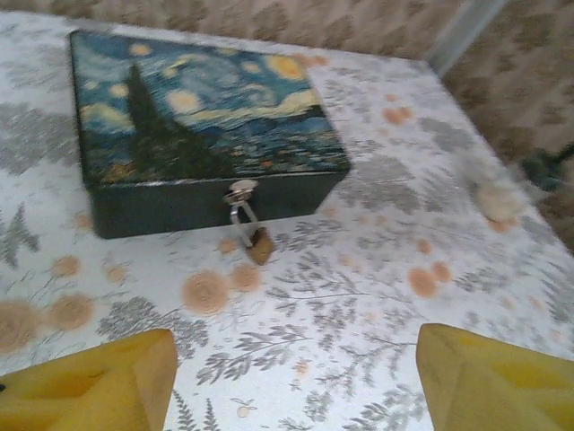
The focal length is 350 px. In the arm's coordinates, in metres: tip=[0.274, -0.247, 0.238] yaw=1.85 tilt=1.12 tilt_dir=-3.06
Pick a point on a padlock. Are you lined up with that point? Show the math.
Padlock: pixel (259, 245)
Where the gripper would land if lowered vertically: (185, 424)
Error right in the image: about 0.043 m
Error up in the image: about 0.150 m
Image right, in the arm's axes = (cos(yaw), sin(yaw)) = (cos(1.85), sin(1.85)) = (-0.276, 0.961)
Image up, in the arm's axes = (-sin(yaw), cos(yaw)) = (-0.961, -0.276)
Move = error right * image right + error up * image up = 0.043 * (-0.276, 0.961) + 0.150 * (-0.961, -0.276) = (-0.156, 0.000) m
Goal = tip + move = (0.274, -0.247) + (-0.156, 0.000) = (0.118, -0.247) m
Length of the move = sqrt((-0.156)^2 + 0.000^2) = 0.156 m
Lined up (within 0.02 m)? 0.156 >= 0.02, so no
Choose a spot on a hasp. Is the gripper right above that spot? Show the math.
Hasp: pixel (240, 189)
Where the gripper would land if lowered vertically: (185, 424)
Error right in the image: about 0.009 m
Error up in the image: about 0.170 m
Image right, in the arm's axes = (cos(yaw), sin(yaw)) = (cos(1.85), sin(1.85)) = (-0.276, 0.961)
Image up, in the arm's axes = (-sin(yaw), cos(yaw)) = (-0.961, -0.276)
Move = error right * image right + error up * image up = 0.009 * (-0.276, 0.961) + 0.170 * (-0.961, -0.276) = (-0.166, -0.038) m
Goal = tip + move = (0.274, -0.247) + (-0.166, -0.038) = (0.108, -0.285) m
Length of the move = sqrt((-0.166)^2 + (-0.038)^2) = 0.170 m
Lined up (within 0.02 m)? 0.170 >= 0.02, so no
